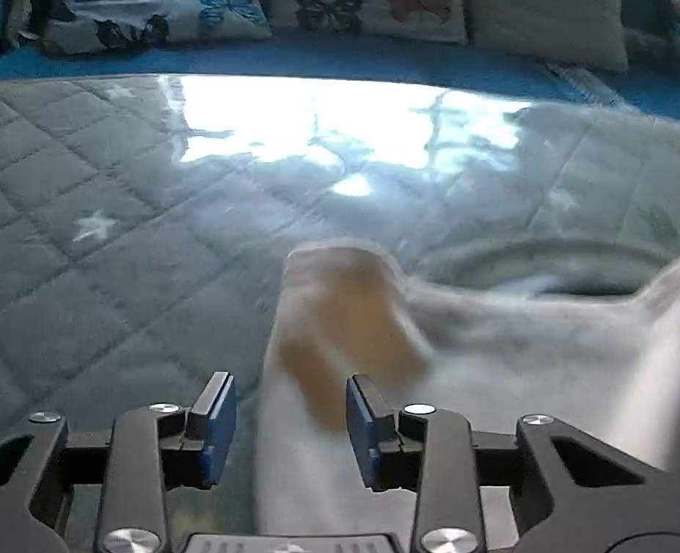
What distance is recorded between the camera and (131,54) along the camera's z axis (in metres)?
1.16

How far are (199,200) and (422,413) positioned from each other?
20.8 cm

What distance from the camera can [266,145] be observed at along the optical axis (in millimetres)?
327

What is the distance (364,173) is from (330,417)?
17.3 centimetres

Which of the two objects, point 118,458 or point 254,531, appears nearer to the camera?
point 118,458

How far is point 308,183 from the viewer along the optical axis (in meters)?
0.30

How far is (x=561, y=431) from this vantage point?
92 mm

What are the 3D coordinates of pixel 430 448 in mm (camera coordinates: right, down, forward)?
(16, 29, 89)

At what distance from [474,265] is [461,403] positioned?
3.50 inches

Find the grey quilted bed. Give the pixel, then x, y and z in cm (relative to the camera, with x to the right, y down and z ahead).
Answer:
(31, 251), at (-14.8, -1.1, 23.2)

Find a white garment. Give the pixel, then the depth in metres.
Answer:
[545,348], 0.236 metres

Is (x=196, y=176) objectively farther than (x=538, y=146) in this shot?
No

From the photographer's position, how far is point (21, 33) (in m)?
1.15

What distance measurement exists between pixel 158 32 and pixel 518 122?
110.7cm

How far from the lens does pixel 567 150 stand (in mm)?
388

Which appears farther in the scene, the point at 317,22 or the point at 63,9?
the point at 317,22

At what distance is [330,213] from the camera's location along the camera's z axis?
0.29 meters

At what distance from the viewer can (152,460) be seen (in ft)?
0.26

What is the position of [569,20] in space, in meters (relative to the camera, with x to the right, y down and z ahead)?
(0.776, -0.824, 1.536)
